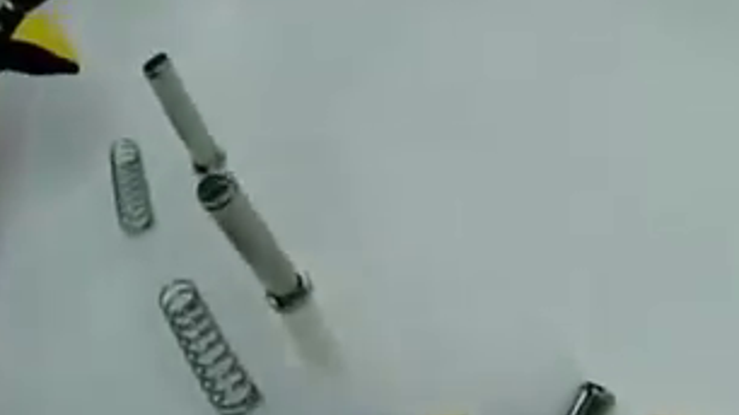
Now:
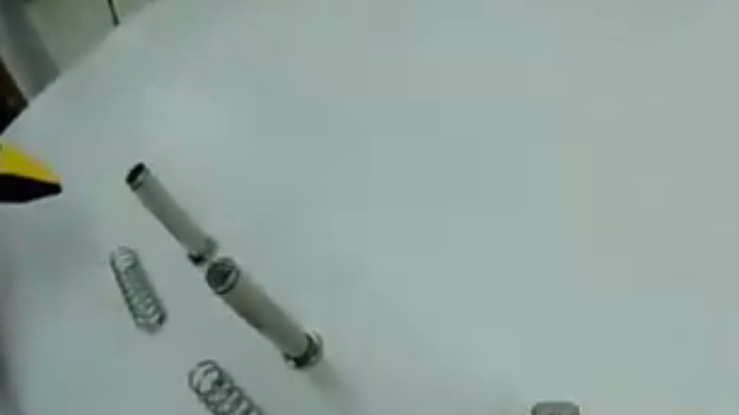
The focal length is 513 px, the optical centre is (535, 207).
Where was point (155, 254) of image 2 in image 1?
[157, 154]
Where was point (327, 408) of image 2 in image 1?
[298, 359]
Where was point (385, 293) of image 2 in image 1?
[390, 249]
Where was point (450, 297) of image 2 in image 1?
[460, 270]
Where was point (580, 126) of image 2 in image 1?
[635, 120]
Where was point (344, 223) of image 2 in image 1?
[363, 165]
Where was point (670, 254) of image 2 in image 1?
[704, 276]
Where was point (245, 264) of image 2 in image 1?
[245, 184]
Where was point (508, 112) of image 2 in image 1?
[562, 88]
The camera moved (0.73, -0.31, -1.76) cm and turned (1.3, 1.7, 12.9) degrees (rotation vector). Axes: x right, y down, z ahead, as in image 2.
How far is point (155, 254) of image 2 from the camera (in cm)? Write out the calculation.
Same point in image 1: (157, 154)
Lens distortion: too large to triangulate
Depth ≈ 21.3 cm
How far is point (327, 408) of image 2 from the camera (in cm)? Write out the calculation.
Same point in image 1: (298, 359)
Lens distortion: too large to triangulate
Depth ≈ 16.3 cm
